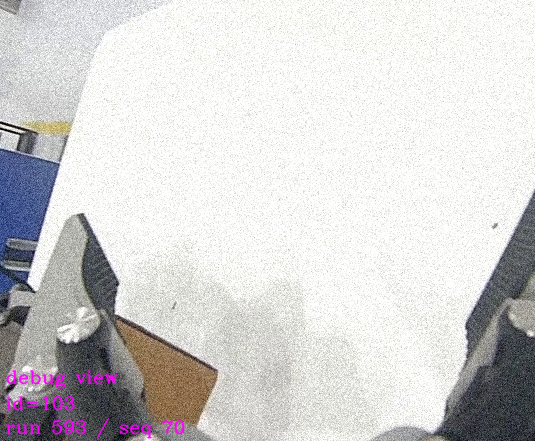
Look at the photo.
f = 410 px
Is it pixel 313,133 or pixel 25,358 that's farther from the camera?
pixel 313,133

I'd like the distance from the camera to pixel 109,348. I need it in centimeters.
8.2 centimetres

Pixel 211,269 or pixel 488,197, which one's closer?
pixel 488,197

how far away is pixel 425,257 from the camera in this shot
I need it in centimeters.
24.4 centimetres

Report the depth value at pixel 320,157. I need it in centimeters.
31.8 centimetres

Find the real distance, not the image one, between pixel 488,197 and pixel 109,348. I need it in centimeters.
21.5 centimetres

